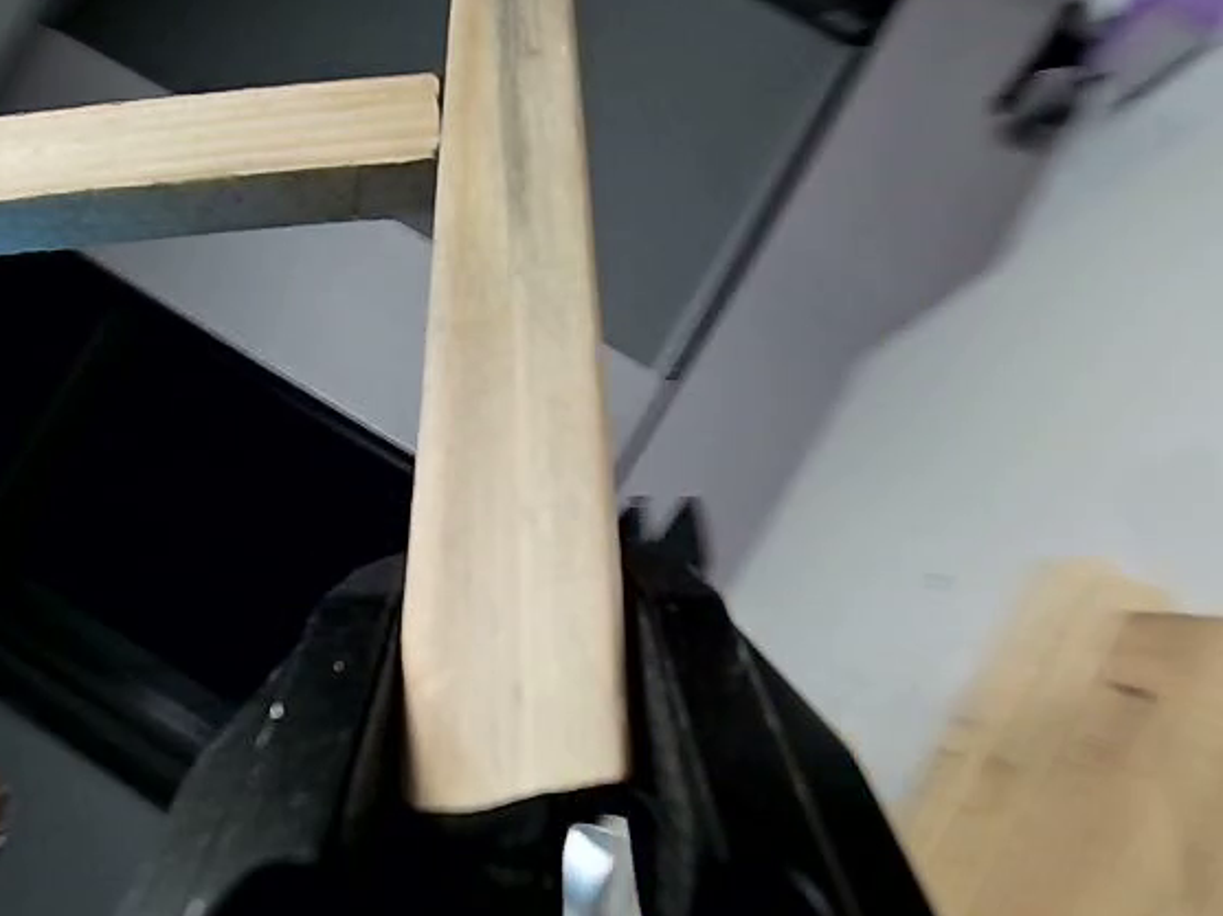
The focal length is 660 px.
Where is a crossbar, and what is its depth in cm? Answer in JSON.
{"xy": [143, 154], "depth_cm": 11.5}
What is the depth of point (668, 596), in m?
0.070
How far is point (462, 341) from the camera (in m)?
0.087
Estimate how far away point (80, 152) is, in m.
0.118
